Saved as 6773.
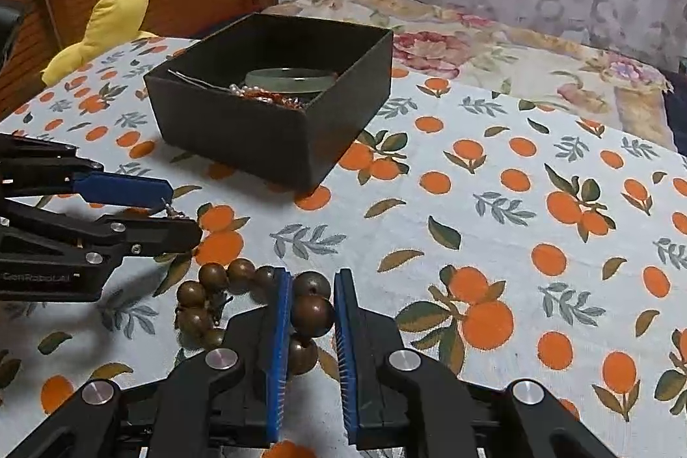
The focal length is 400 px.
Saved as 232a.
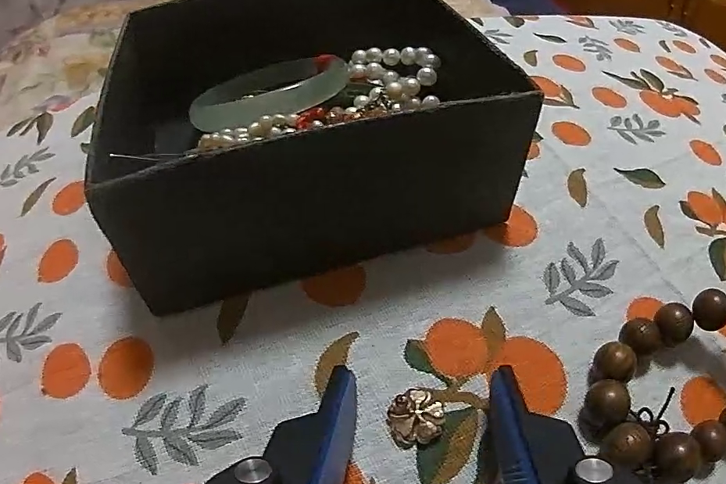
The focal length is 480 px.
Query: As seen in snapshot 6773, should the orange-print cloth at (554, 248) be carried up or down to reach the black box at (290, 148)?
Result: Up.
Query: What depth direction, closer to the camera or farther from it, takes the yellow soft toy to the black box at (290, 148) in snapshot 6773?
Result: Closer.
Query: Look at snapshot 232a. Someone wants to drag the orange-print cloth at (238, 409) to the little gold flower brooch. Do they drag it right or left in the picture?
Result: Right.
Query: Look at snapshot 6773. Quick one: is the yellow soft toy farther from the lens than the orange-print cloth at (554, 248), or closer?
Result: Farther.
